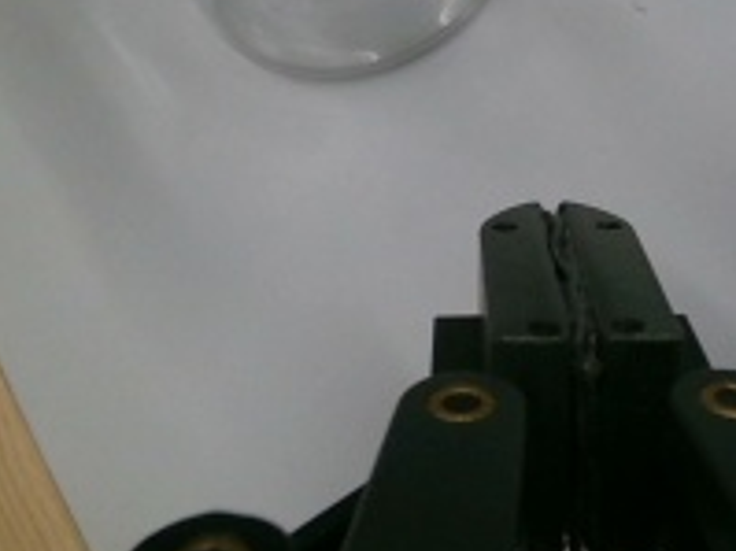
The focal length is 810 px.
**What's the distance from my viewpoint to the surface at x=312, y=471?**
16.1 centimeters

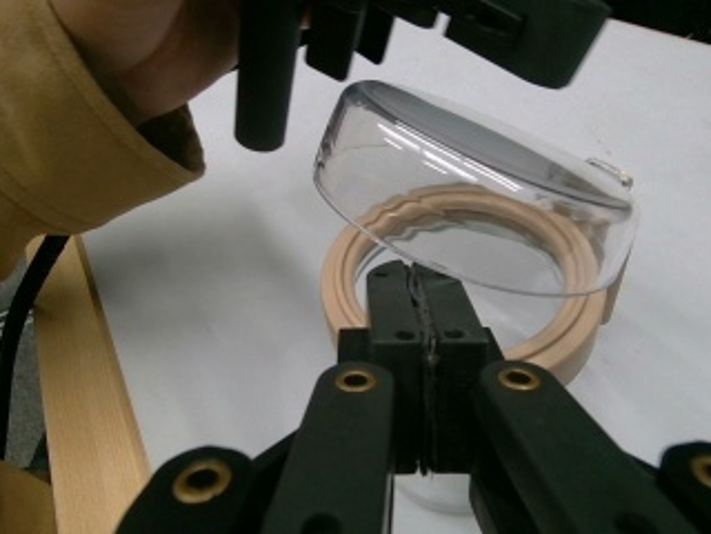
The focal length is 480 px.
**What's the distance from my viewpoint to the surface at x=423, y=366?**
7.7 centimeters

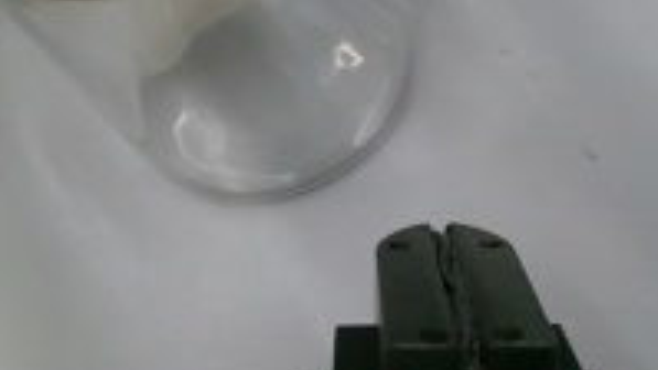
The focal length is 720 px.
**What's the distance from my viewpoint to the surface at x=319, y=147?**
17.4 centimeters

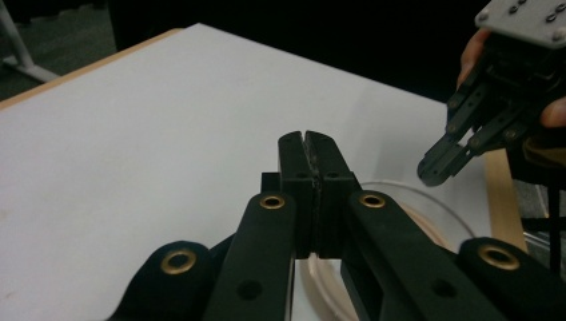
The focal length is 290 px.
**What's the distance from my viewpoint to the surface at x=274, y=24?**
77.3 centimeters

